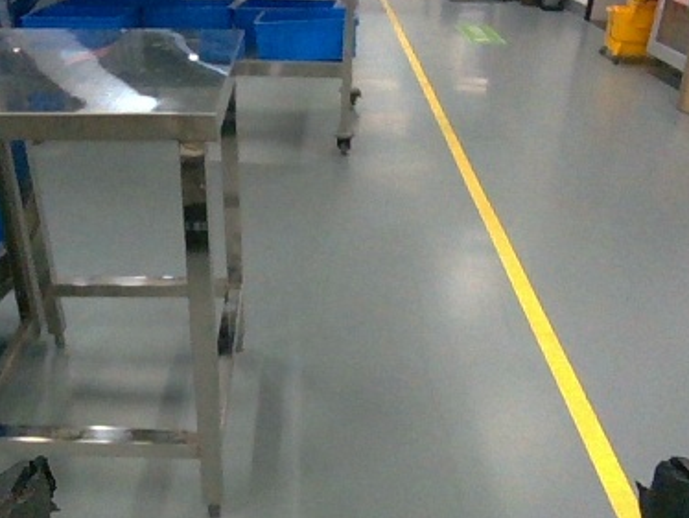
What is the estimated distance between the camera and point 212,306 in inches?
44.89

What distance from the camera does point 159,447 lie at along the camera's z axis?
126.3 cm

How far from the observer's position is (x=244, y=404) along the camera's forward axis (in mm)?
1688

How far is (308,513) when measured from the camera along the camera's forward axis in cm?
139.6

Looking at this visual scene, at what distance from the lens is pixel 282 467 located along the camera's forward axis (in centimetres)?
150.6

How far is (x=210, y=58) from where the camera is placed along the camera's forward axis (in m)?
1.318

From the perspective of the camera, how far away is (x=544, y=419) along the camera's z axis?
1708 mm

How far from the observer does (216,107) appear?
40.76 inches

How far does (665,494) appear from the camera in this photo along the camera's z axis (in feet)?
0.326

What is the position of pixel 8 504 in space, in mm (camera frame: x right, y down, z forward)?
(-39, 28, 81)

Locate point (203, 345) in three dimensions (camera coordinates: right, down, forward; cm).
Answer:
(-22.8, 14.1, 117.6)
